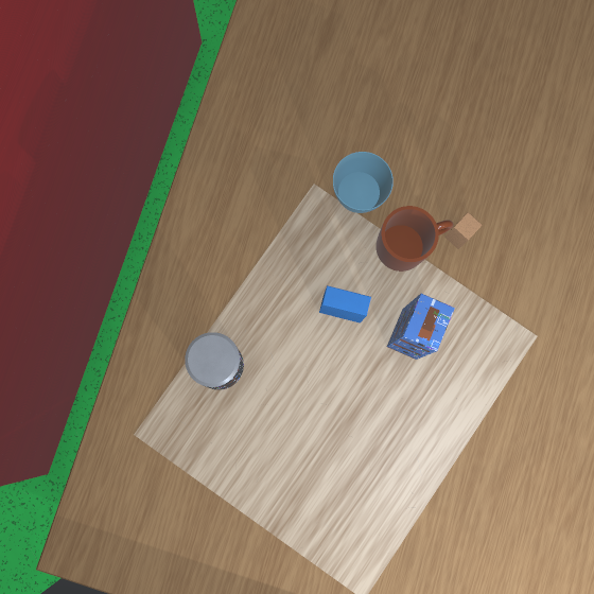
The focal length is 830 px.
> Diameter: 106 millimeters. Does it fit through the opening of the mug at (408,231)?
no
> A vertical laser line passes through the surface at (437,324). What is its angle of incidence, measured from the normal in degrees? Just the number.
0
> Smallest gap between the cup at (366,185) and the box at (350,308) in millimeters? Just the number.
112
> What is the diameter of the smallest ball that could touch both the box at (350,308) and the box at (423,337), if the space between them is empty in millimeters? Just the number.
45
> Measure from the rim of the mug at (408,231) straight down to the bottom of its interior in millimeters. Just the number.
81
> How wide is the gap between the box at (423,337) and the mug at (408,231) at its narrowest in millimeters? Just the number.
50
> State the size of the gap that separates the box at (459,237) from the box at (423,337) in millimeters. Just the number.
108
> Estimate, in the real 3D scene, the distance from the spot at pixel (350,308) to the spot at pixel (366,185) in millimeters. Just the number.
203
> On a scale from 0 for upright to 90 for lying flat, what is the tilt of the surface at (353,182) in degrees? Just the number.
90
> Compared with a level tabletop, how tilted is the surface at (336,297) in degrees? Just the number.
0
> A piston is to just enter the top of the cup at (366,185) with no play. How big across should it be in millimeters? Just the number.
78
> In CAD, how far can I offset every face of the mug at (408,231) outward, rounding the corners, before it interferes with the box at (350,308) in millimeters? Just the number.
59
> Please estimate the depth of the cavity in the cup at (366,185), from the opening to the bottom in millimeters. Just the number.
56
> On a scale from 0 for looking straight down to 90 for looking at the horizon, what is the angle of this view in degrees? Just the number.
8
